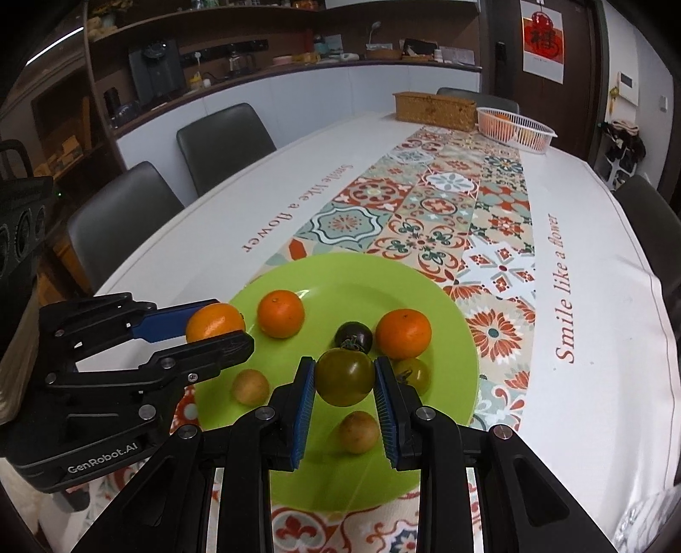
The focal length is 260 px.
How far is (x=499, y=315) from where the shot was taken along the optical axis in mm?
212

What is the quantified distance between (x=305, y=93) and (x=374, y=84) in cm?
56.2

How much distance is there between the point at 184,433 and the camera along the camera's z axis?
0.062 metres

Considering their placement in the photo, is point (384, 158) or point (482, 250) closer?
point (482, 250)

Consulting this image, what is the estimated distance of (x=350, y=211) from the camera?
0.345 m

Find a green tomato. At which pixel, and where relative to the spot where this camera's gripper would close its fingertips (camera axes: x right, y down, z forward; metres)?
(345,377), offset (-0.001, -0.001, -0.022)

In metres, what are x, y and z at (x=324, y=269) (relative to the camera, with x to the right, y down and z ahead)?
(-0.019, -0.022, 0.248)

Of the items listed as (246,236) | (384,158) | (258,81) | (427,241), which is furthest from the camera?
(258,81)

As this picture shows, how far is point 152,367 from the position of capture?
0.083 meters

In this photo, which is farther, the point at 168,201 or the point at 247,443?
the point at 168,201

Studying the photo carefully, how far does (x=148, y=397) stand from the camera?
0.236 feet

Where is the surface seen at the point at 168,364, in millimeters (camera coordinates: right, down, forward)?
(-74, 30, 89)

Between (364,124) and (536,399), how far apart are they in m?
0.822

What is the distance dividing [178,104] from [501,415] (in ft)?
3.858

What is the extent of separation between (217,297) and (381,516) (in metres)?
0.257

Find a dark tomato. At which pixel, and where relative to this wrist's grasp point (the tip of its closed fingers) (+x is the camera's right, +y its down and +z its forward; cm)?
[353, 336], offset (0.6, -0.5, 5.7)

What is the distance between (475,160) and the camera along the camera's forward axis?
1.494 feet

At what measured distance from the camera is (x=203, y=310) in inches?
5.15

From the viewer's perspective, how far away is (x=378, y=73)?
1.272m
